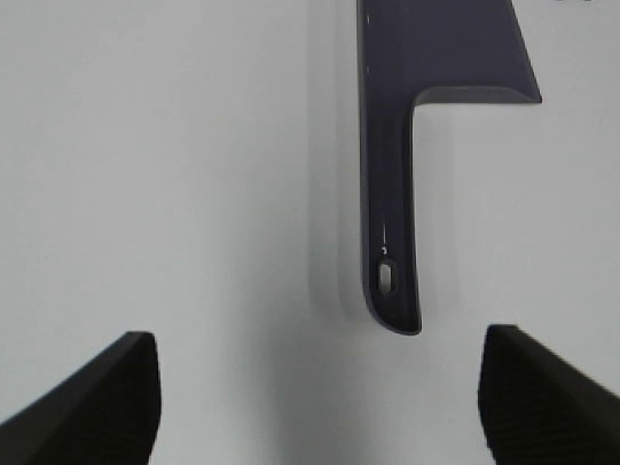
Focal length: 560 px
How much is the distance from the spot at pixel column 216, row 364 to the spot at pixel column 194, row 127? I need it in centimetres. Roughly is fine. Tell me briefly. ~13cm
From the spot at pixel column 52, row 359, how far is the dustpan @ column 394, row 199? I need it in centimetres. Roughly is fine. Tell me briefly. approx 19cm
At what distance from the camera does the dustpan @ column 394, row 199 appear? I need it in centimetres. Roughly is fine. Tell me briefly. Looks like 31cm.
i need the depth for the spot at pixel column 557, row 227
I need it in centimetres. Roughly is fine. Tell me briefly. Roughly 32cm from the viewpoint.
